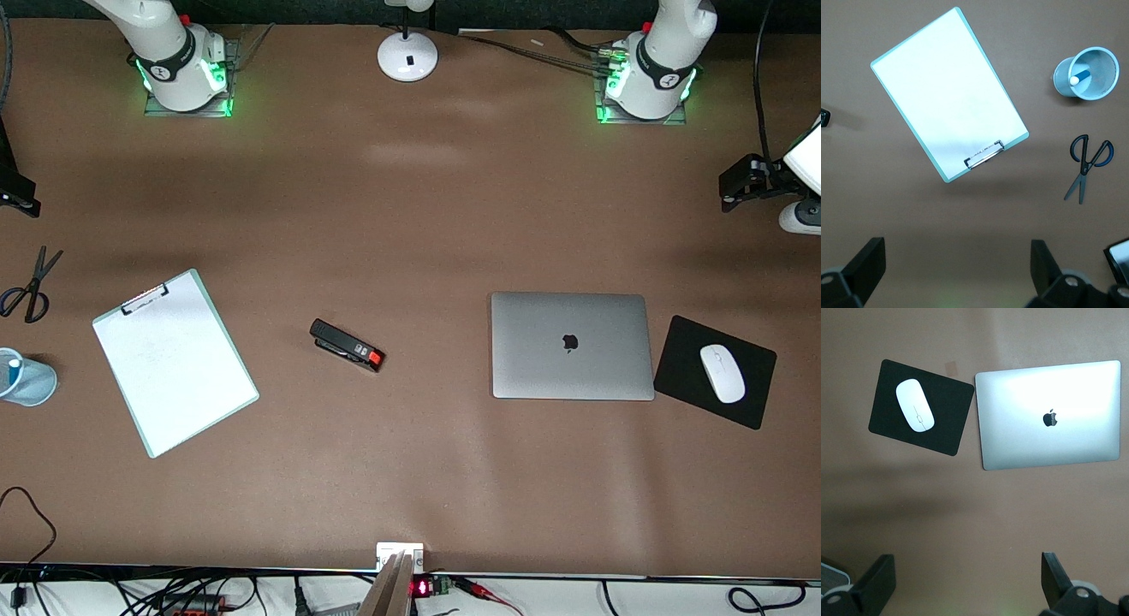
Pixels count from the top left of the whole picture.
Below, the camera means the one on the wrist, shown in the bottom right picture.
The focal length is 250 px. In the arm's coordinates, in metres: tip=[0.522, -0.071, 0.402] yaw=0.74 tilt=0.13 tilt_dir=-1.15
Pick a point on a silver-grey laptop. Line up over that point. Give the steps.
Silver-grey laptop: pixel (1047, 414)
Spot straight below the gripper: (988, 454)
Offset right in the picture ~ 0.130 m
Offset up in the picture ~ 0.084 m
Picture right, in the arm's axes = (cos(yaw), sin(yaw)) = (cos(0.74), sin(0.74)) = (0.738, 0.674)
Picture up, in the arm's axes = (-sin(yaw), cos(yaw)) = (-0.674, 0.738)
Move = offset right * picture right + offset up * picture up = 0.130 * (0.738, 0.674) + 0.084 * (-0.674, 0.738) = (0.039, 0.150) m
Goal = tip + move = (0.522, -0.071) + (0.039, 0.150) = (0.561, 0.079) m
Length of the move = sqrt(0.039**2 + 0.150**2) = 0.155 m
Lined up before the move (within 0.02 m)? 0.155 >= 0.02, so no
